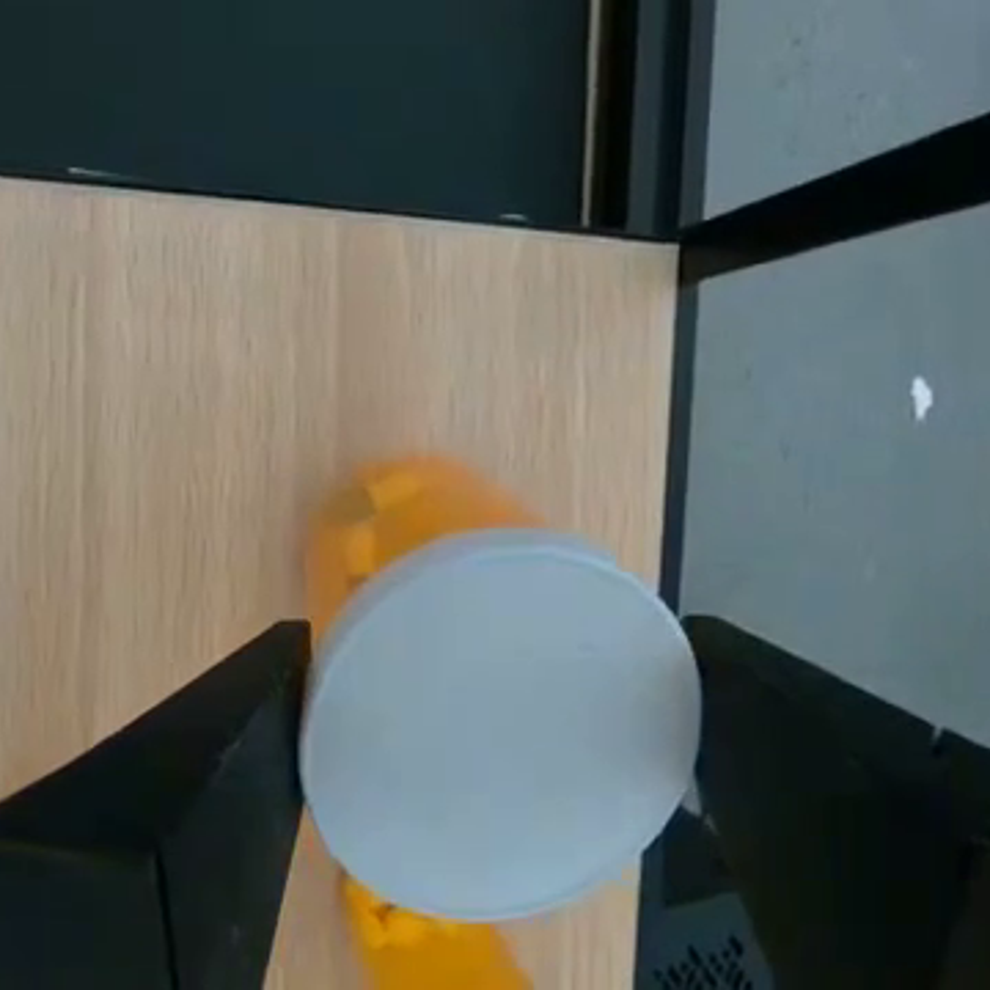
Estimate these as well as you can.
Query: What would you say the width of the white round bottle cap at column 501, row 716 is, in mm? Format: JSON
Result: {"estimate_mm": 43}
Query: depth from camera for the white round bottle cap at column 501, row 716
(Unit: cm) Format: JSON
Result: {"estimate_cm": 9.5}
